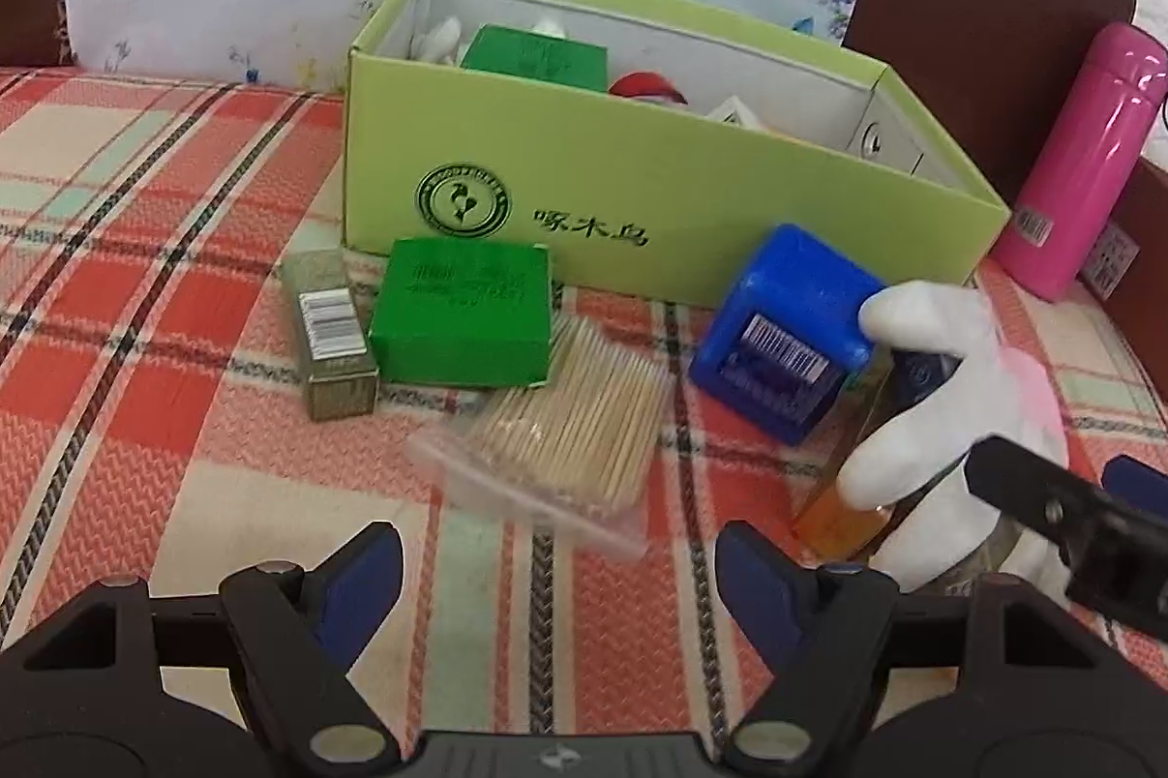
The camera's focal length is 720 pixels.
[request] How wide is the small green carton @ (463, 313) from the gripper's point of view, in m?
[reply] It's about 0.06 m across.
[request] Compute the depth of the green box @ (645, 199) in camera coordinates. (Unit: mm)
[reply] Looks like 268 mm.
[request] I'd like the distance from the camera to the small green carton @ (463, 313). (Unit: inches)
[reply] Close to 9 in.
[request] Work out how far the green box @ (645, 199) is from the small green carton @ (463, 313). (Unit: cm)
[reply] It's about 8 cm.
